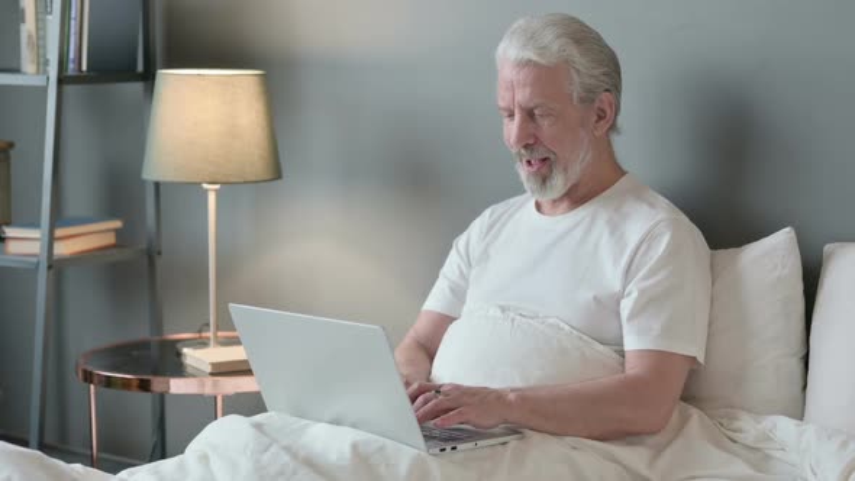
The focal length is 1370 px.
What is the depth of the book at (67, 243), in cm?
306.1
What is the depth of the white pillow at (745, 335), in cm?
222.7
